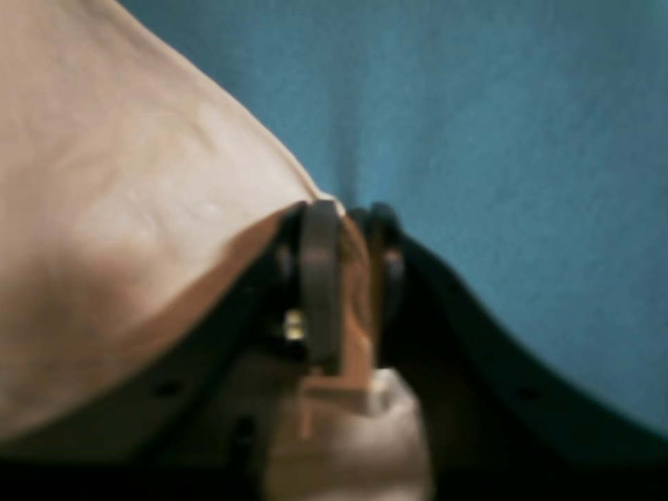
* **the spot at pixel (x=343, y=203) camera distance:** 10 centimetres.
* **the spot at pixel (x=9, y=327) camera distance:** 11 centimetres.
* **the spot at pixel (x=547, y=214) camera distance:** 10 centimetres.
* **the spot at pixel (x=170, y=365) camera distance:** 6 centimetres.
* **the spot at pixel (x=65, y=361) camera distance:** 11 centimetres.
